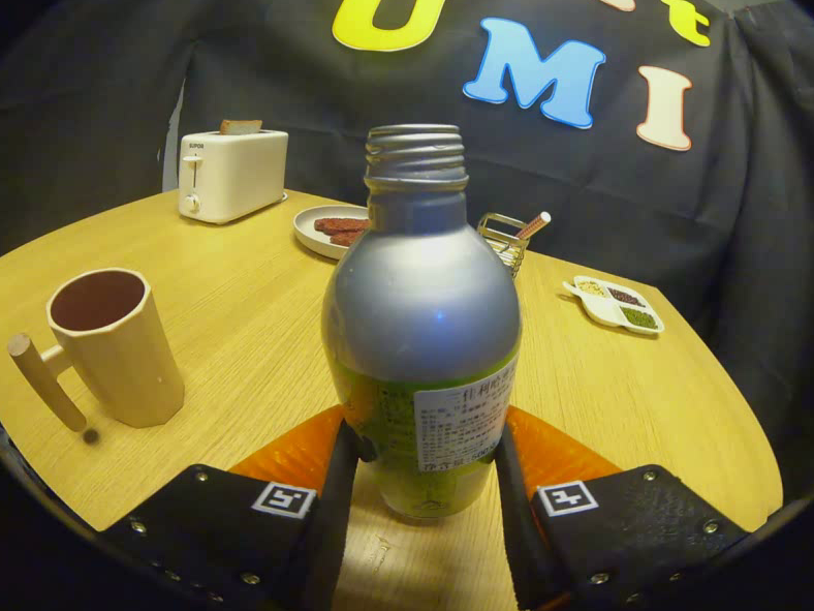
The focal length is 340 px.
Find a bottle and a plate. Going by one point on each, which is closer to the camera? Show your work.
Bottle: at (418, 313), depth ~ 8.0 cm
Plate: at (332, 251), depth ~ 45.3 cm
Depths: 8.0 < 45.3
Closer: bottle
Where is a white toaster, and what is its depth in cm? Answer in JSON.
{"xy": [230, 163], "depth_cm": 47.8}
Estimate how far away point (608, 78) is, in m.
0.557
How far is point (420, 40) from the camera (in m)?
0.602
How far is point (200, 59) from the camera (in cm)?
67.0
